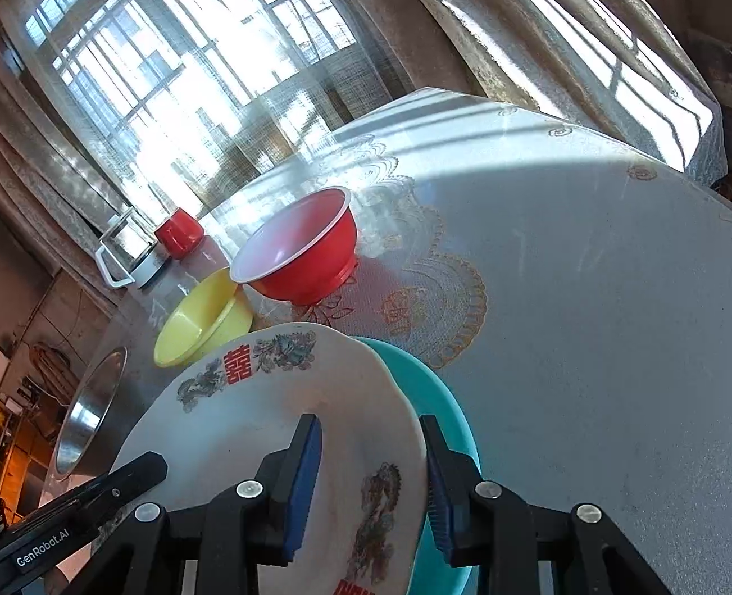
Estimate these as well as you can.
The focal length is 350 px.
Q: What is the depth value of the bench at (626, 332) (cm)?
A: 13.3 centimeters, roughly.
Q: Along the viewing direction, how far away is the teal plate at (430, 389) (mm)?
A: Roughly 153 millimeters.
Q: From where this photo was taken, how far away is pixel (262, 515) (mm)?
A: 67 millimeters, roughly.
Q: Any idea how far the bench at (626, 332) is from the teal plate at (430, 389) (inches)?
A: They're about 4.1 inches apart.
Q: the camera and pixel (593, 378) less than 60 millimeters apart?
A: No.
